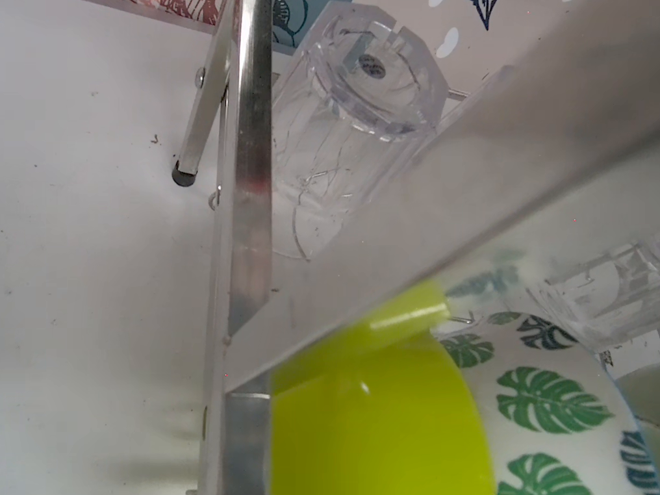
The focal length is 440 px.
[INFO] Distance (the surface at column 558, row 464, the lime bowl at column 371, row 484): 0.061m.
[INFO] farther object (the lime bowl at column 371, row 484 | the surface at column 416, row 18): The surface at column 416, row 18.
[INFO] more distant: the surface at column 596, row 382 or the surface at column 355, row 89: The surface at column 355, row 89.
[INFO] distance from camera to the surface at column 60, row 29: 0.288m.
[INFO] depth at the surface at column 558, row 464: 0.145m.
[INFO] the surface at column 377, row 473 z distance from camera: 0.119m.
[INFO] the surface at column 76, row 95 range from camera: 0.273m.
